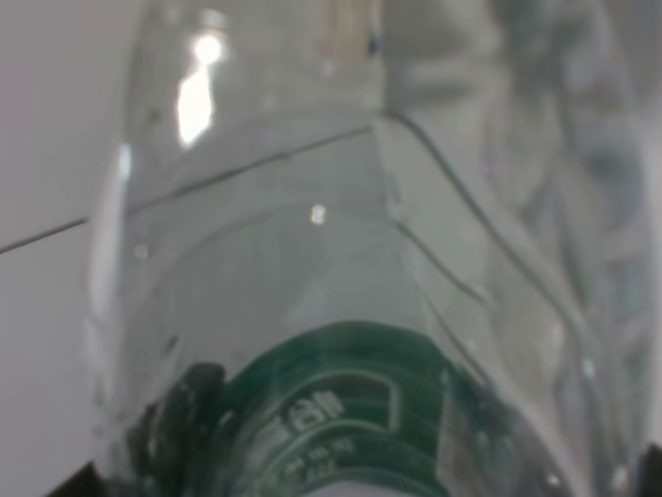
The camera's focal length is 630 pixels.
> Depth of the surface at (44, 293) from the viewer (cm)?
35.3
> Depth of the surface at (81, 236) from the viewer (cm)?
36.5
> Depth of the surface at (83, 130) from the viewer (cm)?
36.6
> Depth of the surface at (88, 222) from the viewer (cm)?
36.6
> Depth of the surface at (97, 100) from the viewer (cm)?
36.6
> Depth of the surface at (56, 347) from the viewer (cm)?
35.4
